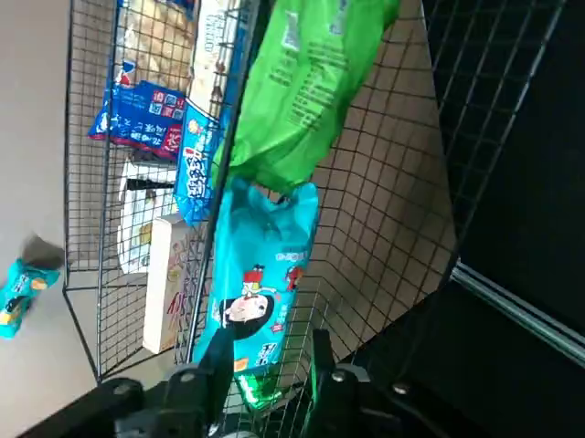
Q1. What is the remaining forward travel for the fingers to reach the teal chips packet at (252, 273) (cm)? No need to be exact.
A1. 3 cm

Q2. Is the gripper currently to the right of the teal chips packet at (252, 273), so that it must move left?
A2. yes

